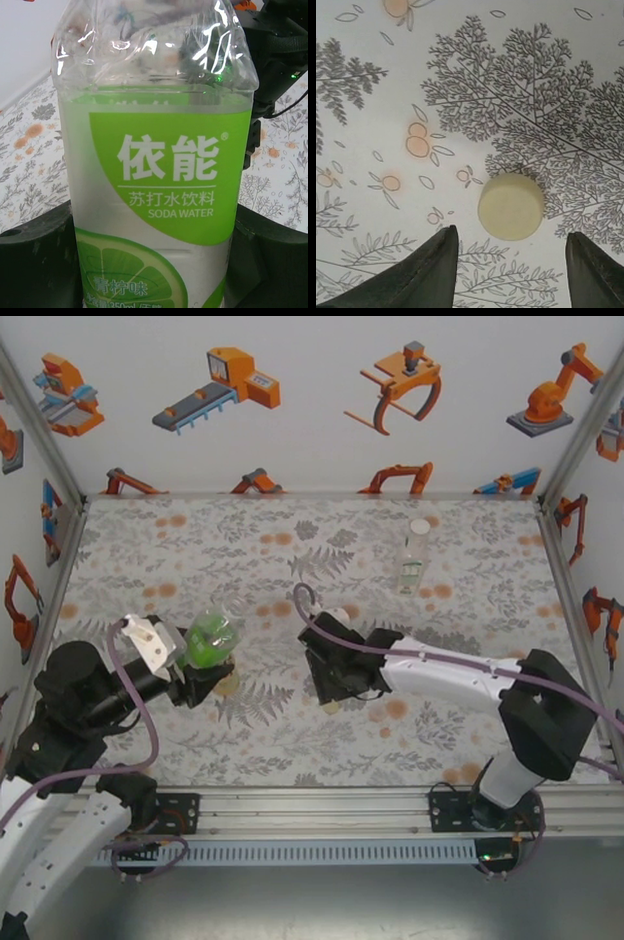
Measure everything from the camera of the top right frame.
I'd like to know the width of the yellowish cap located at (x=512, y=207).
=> 2.9 cm
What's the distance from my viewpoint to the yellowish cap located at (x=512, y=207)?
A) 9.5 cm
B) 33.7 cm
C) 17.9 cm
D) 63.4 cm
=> C) 17.9 cm
